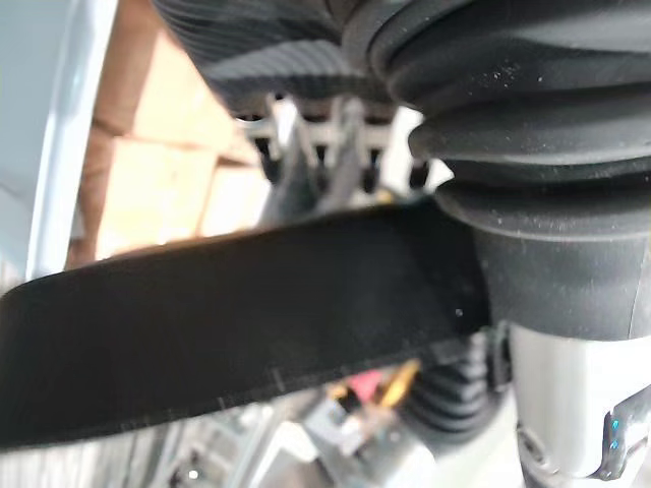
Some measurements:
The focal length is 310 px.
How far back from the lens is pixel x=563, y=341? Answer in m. 0.081 meters
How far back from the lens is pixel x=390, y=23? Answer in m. 0.061 meters
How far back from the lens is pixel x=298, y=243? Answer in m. 0.124 meters
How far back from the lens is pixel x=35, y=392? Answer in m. 0.087 meters
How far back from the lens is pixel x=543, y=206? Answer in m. 0.061 meters
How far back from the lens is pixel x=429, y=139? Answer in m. 0.071 meters
